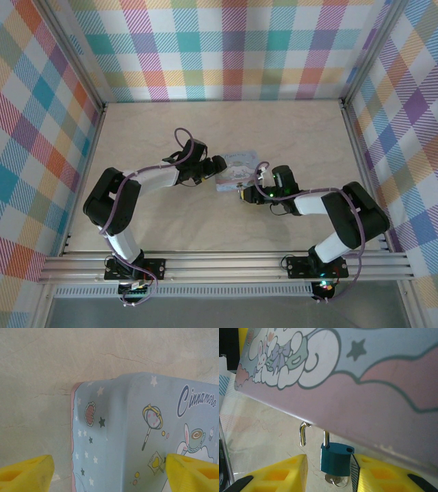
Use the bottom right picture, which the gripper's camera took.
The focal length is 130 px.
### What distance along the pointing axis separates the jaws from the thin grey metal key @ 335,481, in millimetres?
9 mm.

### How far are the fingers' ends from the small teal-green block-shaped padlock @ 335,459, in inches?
0.3 in.

